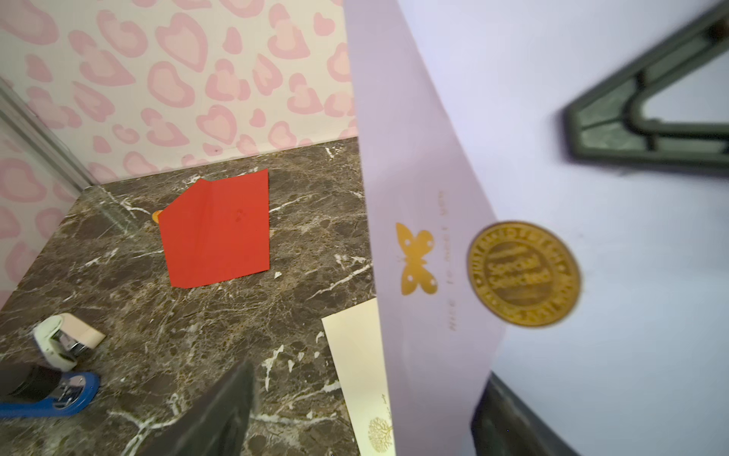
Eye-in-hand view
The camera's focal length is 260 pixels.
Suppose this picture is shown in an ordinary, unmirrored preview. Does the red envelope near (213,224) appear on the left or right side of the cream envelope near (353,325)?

left

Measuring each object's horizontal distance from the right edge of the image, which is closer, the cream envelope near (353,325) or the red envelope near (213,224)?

the cream envelope

